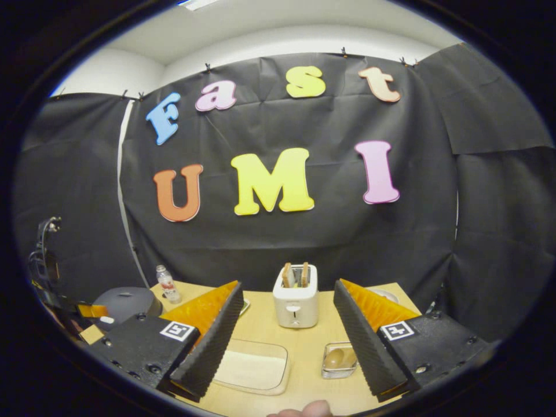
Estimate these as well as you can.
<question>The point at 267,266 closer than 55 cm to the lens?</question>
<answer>No.</answer>
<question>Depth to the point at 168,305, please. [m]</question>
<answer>It's 0.591 m away.</answer>
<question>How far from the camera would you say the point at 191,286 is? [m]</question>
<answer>The camera is 0.790 m from the point at 191,286.</answer>
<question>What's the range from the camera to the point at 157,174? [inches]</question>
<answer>It's 33.8 in away.</answer>
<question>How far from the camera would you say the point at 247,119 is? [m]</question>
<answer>The point at 247,119 sits about 0.821 m away.</answer>
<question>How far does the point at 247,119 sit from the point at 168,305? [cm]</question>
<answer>Somewhere around 104.1 cm.</answer>
